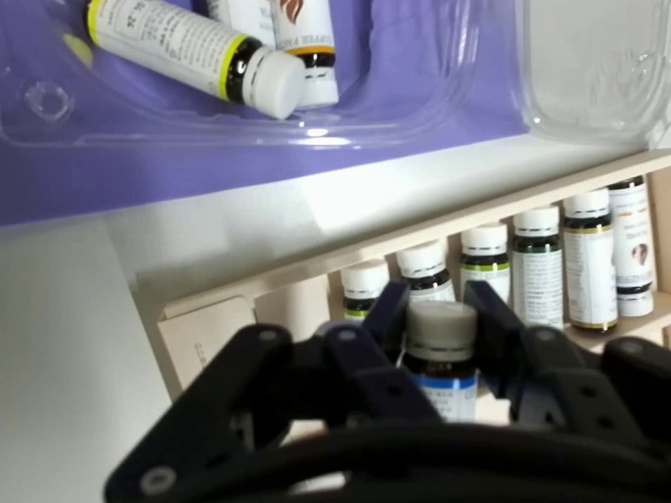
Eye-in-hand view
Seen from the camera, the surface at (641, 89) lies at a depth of 294 mm.
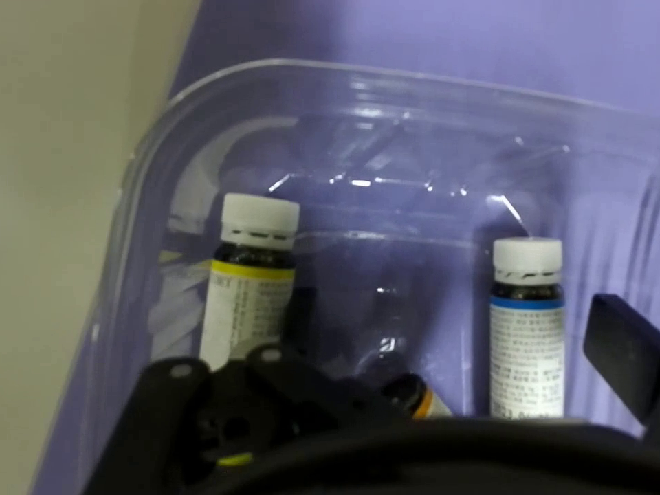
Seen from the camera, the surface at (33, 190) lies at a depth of 155 mm.
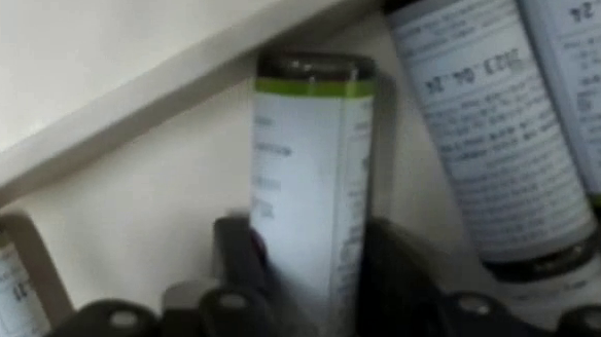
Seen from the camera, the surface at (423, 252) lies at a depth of 181 mm.
